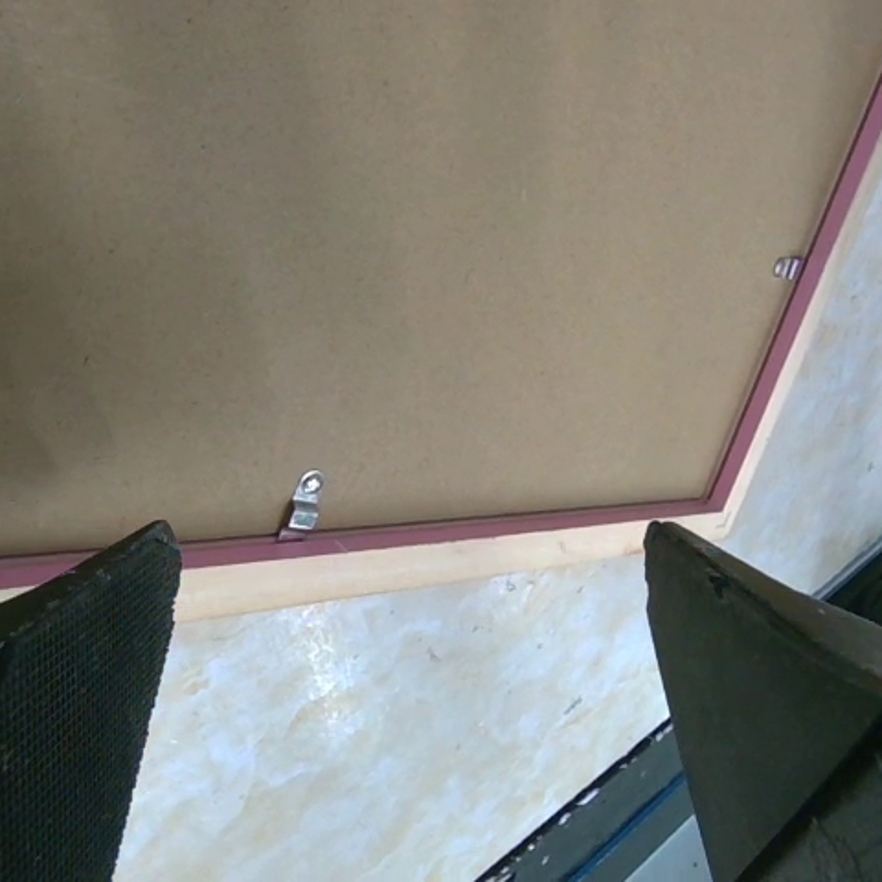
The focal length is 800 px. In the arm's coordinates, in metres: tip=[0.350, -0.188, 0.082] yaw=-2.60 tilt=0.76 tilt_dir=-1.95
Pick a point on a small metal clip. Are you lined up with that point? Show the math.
Small metal clip: at (309, 487)
Going straight down, the gripper lands at: (259, 434)
Error right in the picture ≈ 0.014 m
Error up in the picture ≈ -0.020 m
Picture right, in the arm's axes = (cos(yaw), sin(yaw)) = (cos(-2.60), sin(-2.60)) = (-0.857, -0.516)
Picture up, in the arm's axes = (-sin(yaw), cos(yaw)) = (0.516, -0.857)
Move = error right * picture right + error up * picture up = 0.014 * (-0.857, -0.516) + (-0.020) * (0.516, -0.857) = (-0.022, 0.010) m
New position = tip + move = (0.350, -0.188) + (-0.022, 0.010) = (0.328, -0.178) m
Length of the move = sqrt((-0.022)^2 + 0.010^2) = 0.024 m
Lined up (within 0.02 m)? 0.024 >= 0.02, so no
